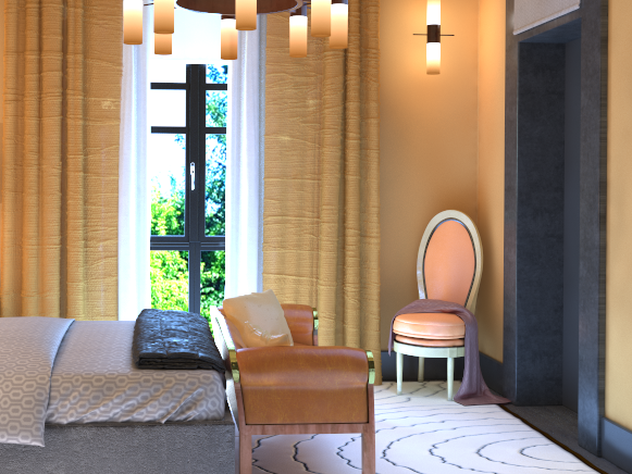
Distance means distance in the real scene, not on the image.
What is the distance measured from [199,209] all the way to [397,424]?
212 centimetres

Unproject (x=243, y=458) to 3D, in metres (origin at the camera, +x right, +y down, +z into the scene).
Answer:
(-0.31, 0.93, 4.11)

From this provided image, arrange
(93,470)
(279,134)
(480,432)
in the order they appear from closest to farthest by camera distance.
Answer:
(93,470), (480,432), (279,134)

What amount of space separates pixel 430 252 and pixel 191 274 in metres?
1.61

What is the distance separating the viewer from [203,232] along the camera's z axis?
6.58 metres

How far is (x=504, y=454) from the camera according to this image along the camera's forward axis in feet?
15.7

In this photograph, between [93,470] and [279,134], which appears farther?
[279,134]

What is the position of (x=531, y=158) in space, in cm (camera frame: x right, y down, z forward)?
(127, -47, 582)

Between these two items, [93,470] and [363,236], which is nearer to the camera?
[93,470]

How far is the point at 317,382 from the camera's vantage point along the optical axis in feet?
13.5

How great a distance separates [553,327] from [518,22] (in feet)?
5.98

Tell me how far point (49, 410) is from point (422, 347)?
2692mm

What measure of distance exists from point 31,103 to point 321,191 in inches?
76.1

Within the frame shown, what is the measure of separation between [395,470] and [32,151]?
301 cm

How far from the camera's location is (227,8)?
15.4 ft

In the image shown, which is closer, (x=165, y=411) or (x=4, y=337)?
(x=165, y=411)

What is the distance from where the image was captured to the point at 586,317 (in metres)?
4.92

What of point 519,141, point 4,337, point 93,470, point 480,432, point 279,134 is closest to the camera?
point 93,470

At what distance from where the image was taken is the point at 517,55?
228 inches

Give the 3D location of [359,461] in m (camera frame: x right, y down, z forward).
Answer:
(0.20, 1.05, 4.61)

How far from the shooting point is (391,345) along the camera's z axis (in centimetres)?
621

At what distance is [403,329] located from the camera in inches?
235

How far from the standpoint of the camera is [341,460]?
4615mm
